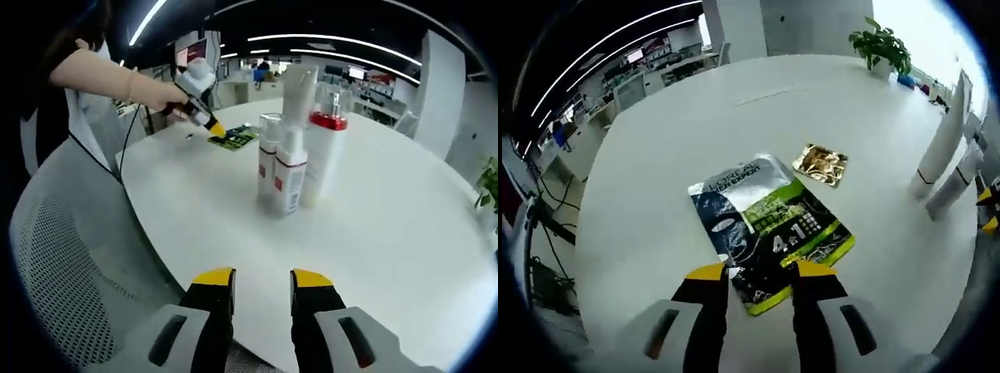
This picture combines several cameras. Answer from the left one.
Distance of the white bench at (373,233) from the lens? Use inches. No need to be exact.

8in

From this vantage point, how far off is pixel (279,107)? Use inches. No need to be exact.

29in

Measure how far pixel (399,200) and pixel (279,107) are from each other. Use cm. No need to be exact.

69cm

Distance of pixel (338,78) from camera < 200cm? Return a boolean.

false

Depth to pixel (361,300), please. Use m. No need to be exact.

0.13m

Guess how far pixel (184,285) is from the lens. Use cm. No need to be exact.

14cm

